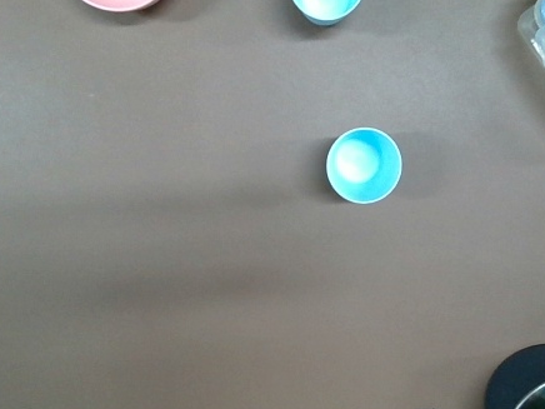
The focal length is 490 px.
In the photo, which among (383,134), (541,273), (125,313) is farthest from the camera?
(125,313)

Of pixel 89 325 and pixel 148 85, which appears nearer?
pixel 148 85

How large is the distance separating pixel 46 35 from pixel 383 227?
1.471 ft

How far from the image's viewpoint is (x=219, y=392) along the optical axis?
2.087ft

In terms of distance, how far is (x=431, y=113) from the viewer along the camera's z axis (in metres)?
0.56

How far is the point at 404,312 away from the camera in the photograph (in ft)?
1.95

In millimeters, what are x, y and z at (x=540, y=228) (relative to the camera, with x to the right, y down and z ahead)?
(324, 28, 561)

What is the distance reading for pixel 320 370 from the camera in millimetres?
617

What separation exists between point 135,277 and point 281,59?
32.1cm

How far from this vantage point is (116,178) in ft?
1.98

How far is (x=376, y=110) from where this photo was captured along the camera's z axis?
56.1cm

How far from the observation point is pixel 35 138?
1.984 feet

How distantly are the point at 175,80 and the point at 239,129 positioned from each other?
3.58 inches

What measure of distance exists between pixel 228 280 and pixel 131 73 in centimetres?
27.0

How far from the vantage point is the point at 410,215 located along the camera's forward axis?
57.5 cm

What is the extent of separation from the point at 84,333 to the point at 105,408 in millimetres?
112

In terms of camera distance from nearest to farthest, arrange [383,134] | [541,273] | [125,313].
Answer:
[383,134]
[541,273]
[125,313]

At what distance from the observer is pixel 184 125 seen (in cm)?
58.5

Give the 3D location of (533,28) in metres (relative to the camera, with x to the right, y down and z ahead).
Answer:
(0.284, -0.192, 0.520)

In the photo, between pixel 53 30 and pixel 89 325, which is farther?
pixel 89 325

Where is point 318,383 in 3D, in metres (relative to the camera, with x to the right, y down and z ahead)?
(0.060, 0.236, 0.621)

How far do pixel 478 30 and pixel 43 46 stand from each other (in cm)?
49.4

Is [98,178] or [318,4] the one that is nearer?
[318,4]
